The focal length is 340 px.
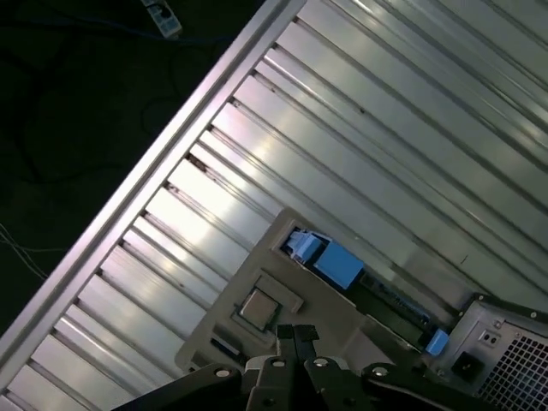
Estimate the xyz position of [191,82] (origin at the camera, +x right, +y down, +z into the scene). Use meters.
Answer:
(-0.287, -0.451, 1.203)

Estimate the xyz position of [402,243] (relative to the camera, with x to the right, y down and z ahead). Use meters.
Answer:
(0.146, 0.039, 0.382)

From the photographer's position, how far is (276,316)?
1.191ft

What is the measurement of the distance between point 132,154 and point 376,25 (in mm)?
1001

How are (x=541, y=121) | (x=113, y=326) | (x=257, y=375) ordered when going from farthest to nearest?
(x=541, y=121) > (x=113, y=326) > (x=257, y=375)

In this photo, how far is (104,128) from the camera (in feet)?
3.881

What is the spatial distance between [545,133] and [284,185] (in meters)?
0.312

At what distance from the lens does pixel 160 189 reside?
0.375m

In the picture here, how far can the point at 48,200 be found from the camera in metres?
1.171

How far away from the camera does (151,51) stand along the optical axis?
1.199 m

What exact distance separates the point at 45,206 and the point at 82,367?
3.314ft

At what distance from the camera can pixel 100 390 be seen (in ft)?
1.195

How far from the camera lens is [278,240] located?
0.345 meters

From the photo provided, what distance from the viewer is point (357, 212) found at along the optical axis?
38.2 cm

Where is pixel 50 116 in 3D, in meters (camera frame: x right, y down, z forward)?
(-0.775, -0.323, 1.173)

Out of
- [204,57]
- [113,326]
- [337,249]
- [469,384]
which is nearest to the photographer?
[337,249]

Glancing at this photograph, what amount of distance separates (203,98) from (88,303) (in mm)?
258

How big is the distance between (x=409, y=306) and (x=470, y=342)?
0.192 m

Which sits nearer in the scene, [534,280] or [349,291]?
[349,291]

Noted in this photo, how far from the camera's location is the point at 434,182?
0.387 m

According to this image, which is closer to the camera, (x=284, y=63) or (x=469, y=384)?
(x=469, y=384)

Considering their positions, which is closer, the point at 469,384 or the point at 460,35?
the point at 469,384

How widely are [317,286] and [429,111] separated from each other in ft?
0.781
